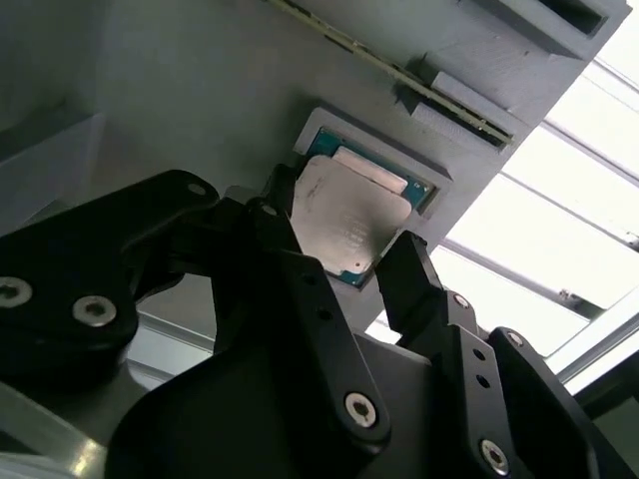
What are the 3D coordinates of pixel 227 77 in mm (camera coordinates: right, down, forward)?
(-31, -55, 136)

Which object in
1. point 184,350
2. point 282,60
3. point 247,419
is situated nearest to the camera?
point 247,419

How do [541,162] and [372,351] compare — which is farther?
[541,162]

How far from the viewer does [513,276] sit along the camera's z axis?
185 mm

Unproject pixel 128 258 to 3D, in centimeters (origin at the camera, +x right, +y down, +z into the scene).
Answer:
(-3.8, 0.5, 8.0)

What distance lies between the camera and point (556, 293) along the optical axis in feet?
0.623

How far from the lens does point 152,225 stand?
0.087 m

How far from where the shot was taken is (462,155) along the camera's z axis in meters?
0.147

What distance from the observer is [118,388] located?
2.48 inches

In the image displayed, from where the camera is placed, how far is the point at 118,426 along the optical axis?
5.7 centimetres

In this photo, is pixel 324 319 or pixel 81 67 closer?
pixel 324 319

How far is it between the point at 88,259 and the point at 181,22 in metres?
0.094

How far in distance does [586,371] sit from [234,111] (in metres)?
0.227

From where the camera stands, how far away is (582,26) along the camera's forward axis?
0.106m

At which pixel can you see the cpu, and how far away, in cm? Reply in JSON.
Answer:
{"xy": [344, 214], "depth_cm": 14.6}

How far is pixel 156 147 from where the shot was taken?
151 millimetres

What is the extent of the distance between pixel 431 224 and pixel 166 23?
0.398ft

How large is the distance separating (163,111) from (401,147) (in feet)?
0.288
